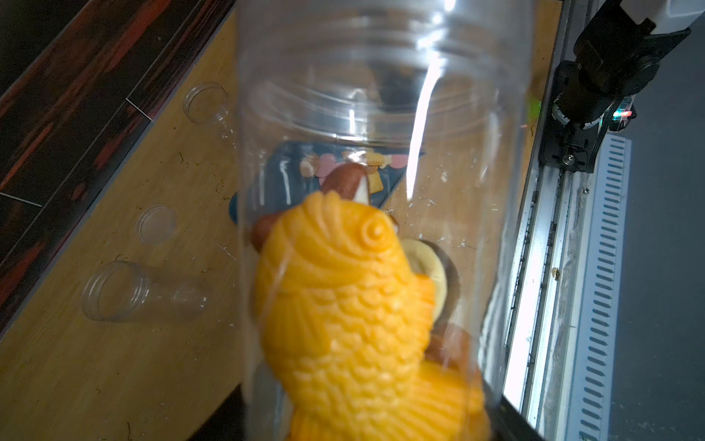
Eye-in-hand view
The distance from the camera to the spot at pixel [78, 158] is 0.431 m.
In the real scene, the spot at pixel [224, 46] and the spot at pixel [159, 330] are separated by 0.560 m, point to point.
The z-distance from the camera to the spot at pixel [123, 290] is 0.270 m.
